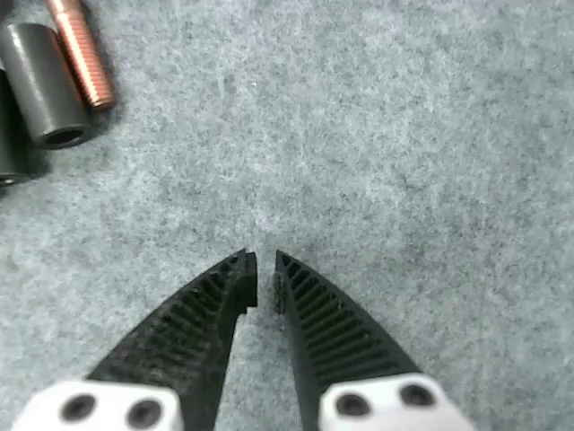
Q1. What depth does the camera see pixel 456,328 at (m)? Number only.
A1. 0.156

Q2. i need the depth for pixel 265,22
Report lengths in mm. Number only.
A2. 154

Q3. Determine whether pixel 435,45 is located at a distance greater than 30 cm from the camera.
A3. No.

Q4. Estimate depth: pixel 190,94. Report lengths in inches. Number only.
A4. 6.0

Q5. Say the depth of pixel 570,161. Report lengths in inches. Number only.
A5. 6.1

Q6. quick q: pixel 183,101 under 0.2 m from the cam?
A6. Yes.

